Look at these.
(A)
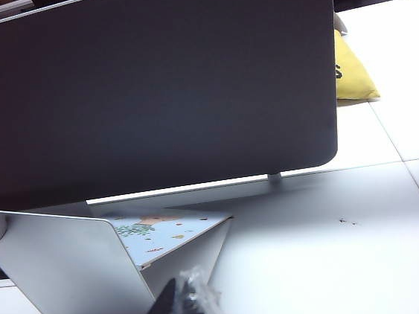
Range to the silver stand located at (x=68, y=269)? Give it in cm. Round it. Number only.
34
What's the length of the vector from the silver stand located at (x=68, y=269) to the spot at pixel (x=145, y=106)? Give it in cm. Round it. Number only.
23
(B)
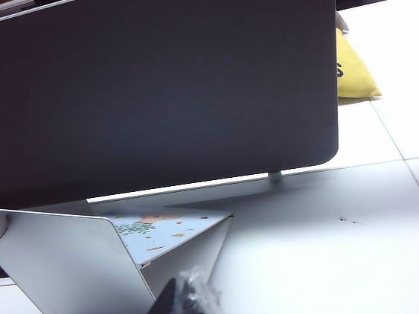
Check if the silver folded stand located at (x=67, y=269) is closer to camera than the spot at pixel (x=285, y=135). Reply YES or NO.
YES
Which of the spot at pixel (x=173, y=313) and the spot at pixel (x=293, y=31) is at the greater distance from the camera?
spot at pixel (x=293, y=31)
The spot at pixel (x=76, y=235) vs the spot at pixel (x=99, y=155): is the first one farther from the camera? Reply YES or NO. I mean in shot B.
NO
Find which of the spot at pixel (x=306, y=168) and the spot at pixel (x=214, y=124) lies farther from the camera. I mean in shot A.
spot at pixel (x=306, y=168)
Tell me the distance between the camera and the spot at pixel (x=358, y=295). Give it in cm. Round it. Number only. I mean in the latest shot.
40
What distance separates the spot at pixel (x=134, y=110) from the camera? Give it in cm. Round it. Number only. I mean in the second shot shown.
48
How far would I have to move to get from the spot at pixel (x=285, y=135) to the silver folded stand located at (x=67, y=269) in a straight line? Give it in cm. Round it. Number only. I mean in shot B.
33
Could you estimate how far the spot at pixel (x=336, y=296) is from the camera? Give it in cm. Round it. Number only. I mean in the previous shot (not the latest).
41
